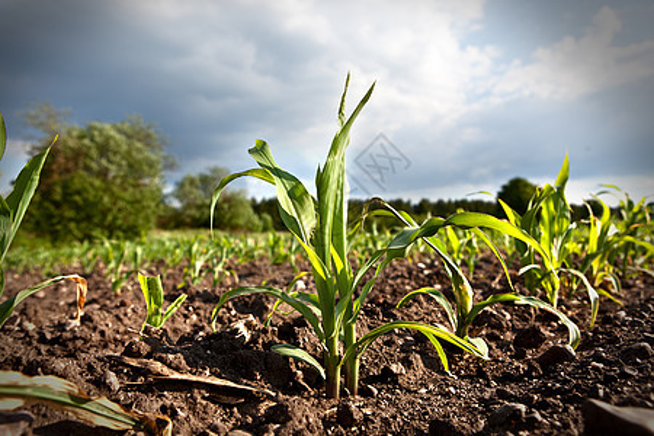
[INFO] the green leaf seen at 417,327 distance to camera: 15.2 in
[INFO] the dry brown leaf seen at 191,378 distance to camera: 16.1 in
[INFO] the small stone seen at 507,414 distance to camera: 13.6 in
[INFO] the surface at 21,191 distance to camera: 14.7 in
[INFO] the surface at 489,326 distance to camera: 23.3 in
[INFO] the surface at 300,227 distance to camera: 15.7 in
